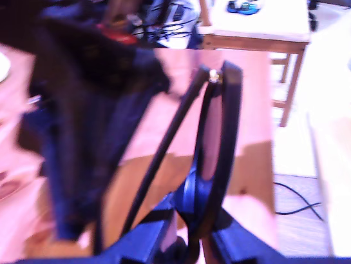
Work out how far the spot at 85,201 is from the camera's viewpoint. Report lengths in cm.
11.3
Work out how far the spot at 327,36 is from the camera's viewpoint. Report lengths in cm.
205.5
Work out how far the spot at 258,242 is from the camera's viewpoint. Report lengths in cm.
8.6
Work out how far the spot at 88,190 is from the camera's viewpoint. Report lengths in cm.
11.5
Work out how far the spot at 1,108 is from the camera's viewpoint. Report lengths in cm.
46.7
Work out how far the spot at 240,181 is from the camera's viewpoint. Report lengths in cm.
33.2
What is the depth value of the spot at 142,93 in cm?
14.5
What's the distance between the spot at 142,93 and the spot at 240,181 in cm?
22.1
